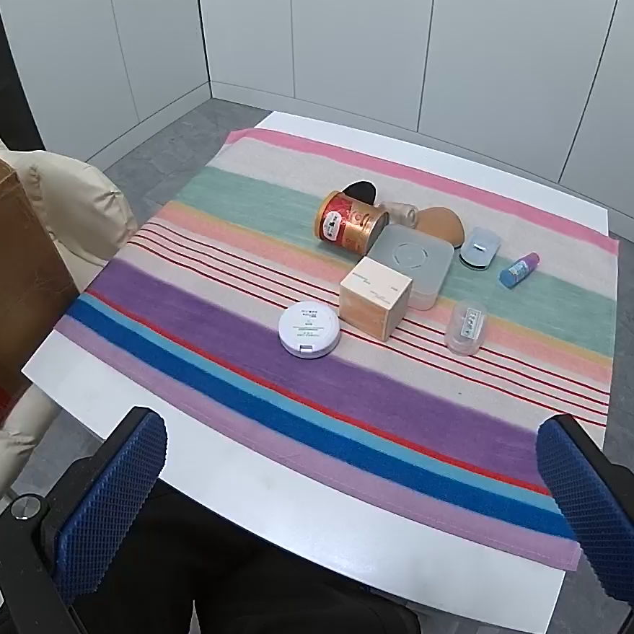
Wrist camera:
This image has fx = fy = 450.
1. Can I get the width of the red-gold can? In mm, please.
66
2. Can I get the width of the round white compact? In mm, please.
56
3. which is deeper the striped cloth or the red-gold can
red-gold can
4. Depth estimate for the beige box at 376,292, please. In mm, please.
383
